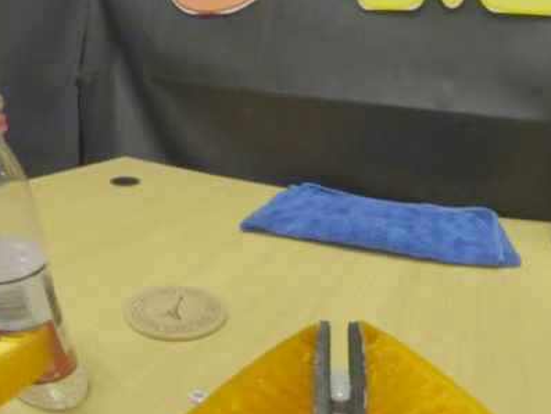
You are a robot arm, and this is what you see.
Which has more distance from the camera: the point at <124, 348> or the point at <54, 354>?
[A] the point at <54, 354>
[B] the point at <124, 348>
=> [B]
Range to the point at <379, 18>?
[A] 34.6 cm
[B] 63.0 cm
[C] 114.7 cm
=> [B]
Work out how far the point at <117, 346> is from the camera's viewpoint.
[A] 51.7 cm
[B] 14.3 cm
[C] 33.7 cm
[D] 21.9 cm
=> [C]
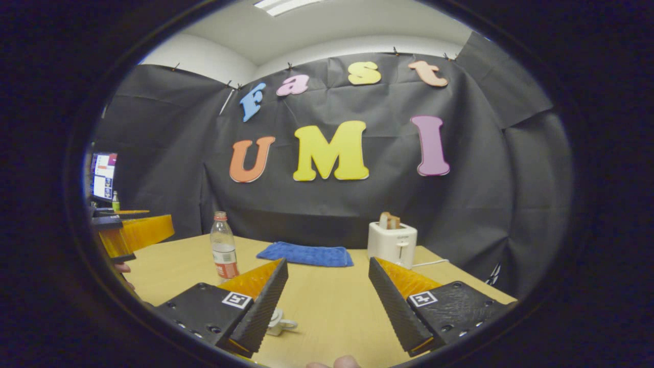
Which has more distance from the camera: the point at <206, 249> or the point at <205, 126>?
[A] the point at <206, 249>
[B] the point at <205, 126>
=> [B]
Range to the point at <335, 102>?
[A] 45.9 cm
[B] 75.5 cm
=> [B]
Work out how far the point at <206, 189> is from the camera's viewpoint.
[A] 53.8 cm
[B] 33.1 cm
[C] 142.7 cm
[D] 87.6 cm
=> [D]
